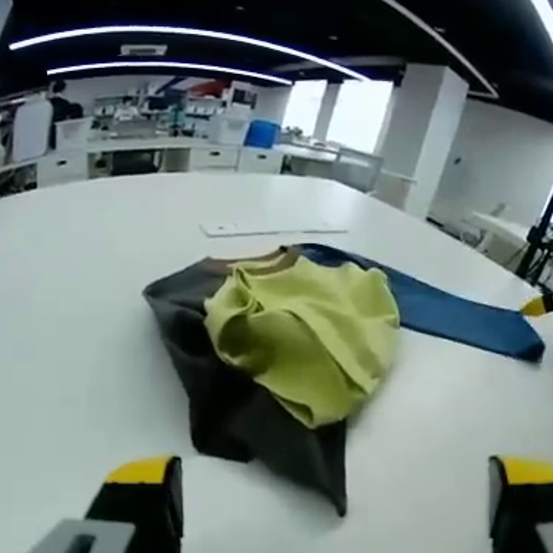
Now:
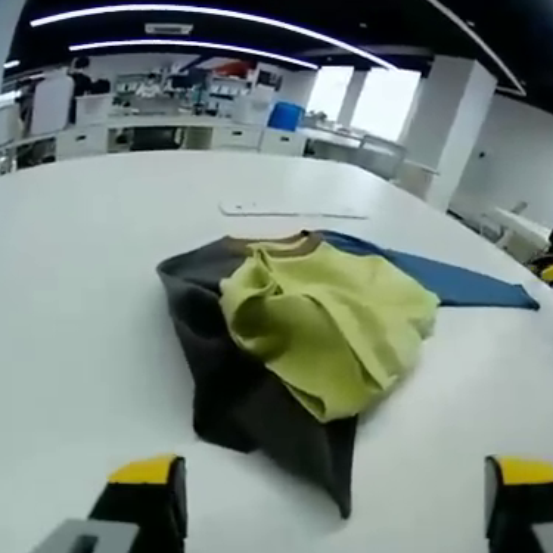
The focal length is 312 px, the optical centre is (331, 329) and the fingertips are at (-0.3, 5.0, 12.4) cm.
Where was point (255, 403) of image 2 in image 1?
[248, 415]
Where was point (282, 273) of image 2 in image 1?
[261, 290]
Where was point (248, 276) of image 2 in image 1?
[230, 295]
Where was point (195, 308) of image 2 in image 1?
[183, 329]
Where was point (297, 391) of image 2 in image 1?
[285, 401]
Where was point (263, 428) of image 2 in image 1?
[258, 438]
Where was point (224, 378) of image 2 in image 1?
[216, 393]
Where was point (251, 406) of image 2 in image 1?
[244, 418]
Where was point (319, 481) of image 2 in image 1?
[315, 485]
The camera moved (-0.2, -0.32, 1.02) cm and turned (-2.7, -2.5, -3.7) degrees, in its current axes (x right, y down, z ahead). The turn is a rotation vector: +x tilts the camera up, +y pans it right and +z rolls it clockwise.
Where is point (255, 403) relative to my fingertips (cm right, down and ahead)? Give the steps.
In image 1: (248, 415)
Lens distortion: too large to triangulate
Depth by eye: about 19.1 cm
Right of the camera: about -4.8 cm
Down from the camera: about 4.7 cm
Offset = (right, down, depth) - fingertips = (-4.8, 4.7, 19.1) - (-0.3, 5.0, 12.4) = (-4.5, -0.3, 6.7) cm
Between the fingers? no
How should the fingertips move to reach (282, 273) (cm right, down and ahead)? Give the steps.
In image 1: (261, 290)
Lens distortion: small
Corrected for the turn = (261, 290) rotated by (2.7, 2.5, 3.7) degrees = (278, 271)
Parallax in x = 278 - 282 = -4 px, too small to triangulate
Depth by eye: about 24.6 cm
Right of the camera = (x - centre x) * depth / focal length = (282 - 331) * 24.6 / 312 = -3.9 cm
Down from the camera = (y - centre y) * depth / focal length = (273 - 329) * 24.6 / 312 = -4.4 cm
Offset = (right, down, depth) - fingertips = (-3.9, -4.4, 24.6) - (-0.3, 5.0, 12.4) = (-3.6, -9.4, 12.2) cm
Between the fingers? no
